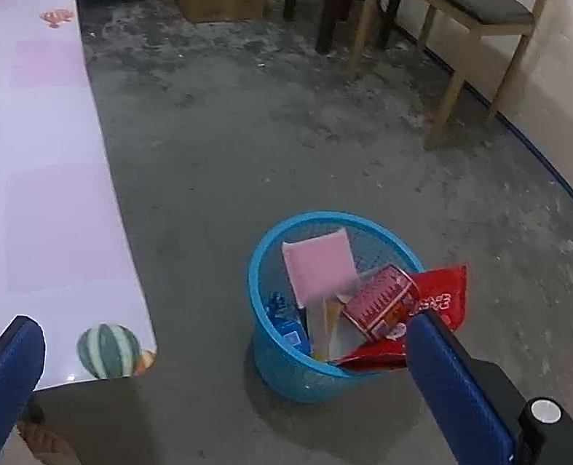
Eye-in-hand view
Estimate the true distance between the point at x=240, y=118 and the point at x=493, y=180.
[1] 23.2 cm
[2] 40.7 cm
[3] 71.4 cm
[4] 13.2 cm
3
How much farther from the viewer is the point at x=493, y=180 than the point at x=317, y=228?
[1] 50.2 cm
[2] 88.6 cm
1
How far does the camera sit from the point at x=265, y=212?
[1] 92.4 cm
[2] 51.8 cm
1
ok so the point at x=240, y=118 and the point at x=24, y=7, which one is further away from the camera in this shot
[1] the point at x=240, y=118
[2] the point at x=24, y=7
1
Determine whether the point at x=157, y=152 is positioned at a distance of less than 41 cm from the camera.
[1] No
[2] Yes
1
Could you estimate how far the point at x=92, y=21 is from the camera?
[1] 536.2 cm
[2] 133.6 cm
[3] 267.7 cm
2
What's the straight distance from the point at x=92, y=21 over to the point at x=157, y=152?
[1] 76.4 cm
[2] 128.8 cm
1
